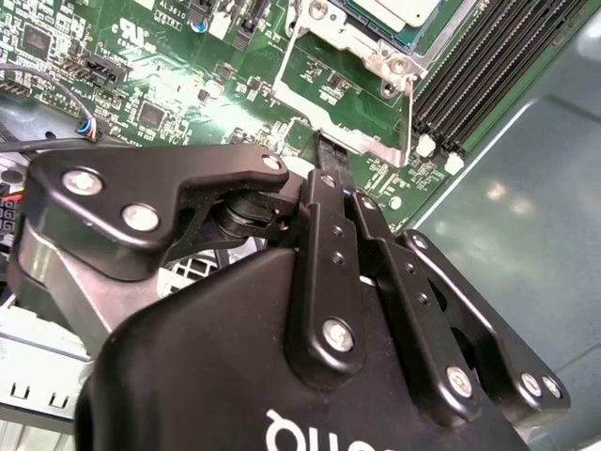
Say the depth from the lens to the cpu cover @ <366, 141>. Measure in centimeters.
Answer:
approx. 20.4cm
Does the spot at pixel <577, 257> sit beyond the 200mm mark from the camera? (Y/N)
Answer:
N
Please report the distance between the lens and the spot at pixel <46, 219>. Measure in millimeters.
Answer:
approx. 67mm
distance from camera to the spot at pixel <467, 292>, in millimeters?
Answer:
approx. 113mm
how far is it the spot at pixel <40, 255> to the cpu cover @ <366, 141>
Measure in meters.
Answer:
approx. 0.167m
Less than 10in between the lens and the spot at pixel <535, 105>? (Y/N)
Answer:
Y
